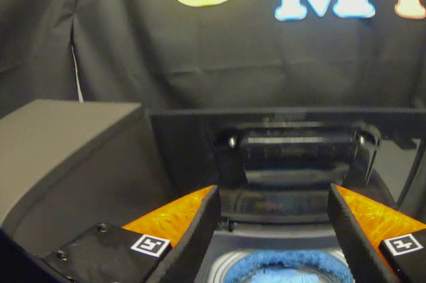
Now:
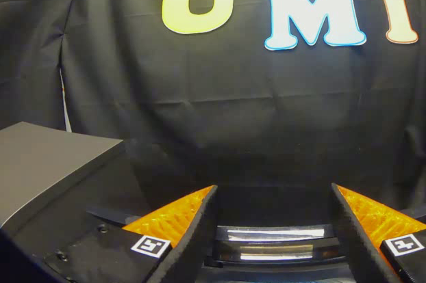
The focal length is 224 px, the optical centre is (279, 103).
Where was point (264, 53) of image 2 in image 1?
[274, 23]
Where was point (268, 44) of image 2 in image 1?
[278, 14]
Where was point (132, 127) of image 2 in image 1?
[145, 97]
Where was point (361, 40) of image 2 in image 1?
[370, 12]
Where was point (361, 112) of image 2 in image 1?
[368, 82]
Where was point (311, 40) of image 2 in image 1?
[320, 11]
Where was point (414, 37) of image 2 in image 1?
[422, 13]
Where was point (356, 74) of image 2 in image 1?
[365, 45]
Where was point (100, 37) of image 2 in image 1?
[111, 13]
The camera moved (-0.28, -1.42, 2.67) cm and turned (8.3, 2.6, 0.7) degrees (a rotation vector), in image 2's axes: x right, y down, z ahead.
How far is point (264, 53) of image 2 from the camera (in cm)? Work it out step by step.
In image 1: (274, 23)
Lens distortion: too large to triangulate
Depth: about 77.1 cm
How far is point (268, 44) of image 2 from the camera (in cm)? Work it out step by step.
In image 1: (278, 14)
Lens distortion: too large to triangulate
Depth: about 76.4 cm
